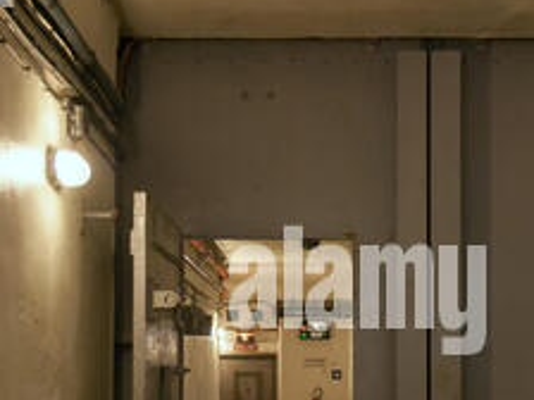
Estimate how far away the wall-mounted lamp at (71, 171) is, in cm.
313.3
